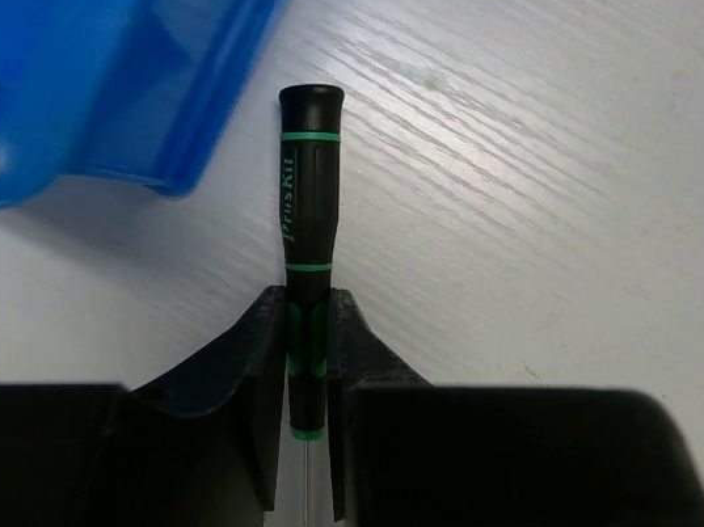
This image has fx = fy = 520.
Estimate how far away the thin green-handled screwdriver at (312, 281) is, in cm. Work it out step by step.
Actual span ≈ 9.8 cm
Edge pixels: (312, 84), (312, 439)
Apparent span = 439 - 84 = 355 px
Distance = focal length * actual span / apparent span = 520 * 9.8 / 355 = 14.4 cm
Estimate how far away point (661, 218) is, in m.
0.149
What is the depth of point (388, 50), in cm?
14.7
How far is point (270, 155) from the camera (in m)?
0.150
